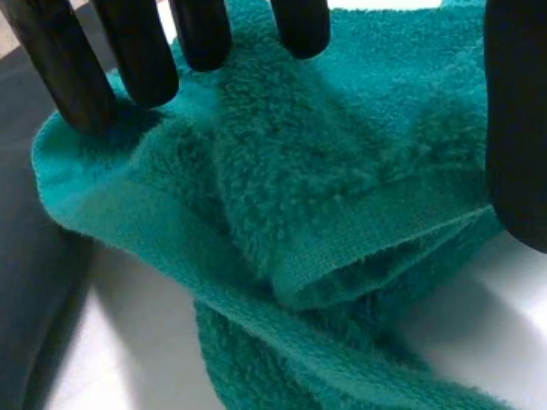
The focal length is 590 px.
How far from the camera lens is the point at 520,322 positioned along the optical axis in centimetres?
14.6

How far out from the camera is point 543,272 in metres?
0.154

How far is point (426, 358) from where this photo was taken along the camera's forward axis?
14.6cm

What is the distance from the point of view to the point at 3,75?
0.323 meters

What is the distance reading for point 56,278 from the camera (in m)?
0.208

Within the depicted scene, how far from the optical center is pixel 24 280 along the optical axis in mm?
201

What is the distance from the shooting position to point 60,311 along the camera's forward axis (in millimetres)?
216

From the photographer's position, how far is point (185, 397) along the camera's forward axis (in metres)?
0.167

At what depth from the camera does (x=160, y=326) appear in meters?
0.193
